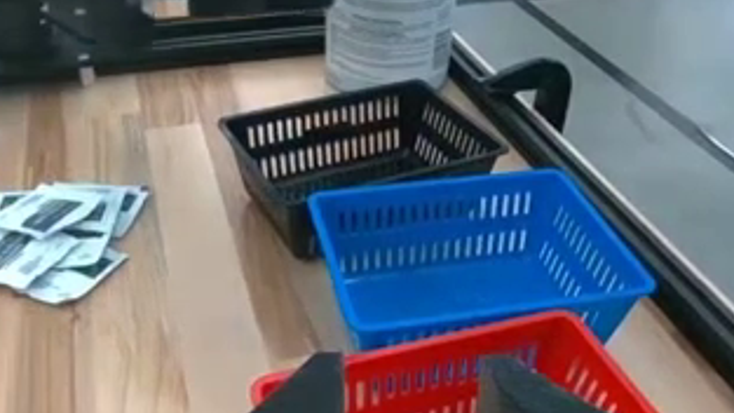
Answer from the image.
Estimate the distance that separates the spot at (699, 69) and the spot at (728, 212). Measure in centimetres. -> 89.7 centimetres
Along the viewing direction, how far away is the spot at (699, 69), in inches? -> 106.7 inches
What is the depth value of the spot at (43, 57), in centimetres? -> 63.1 centimetres
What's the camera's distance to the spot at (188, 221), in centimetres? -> 48.8 centimetres
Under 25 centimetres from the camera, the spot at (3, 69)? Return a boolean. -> False
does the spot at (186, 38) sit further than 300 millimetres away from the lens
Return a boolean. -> True
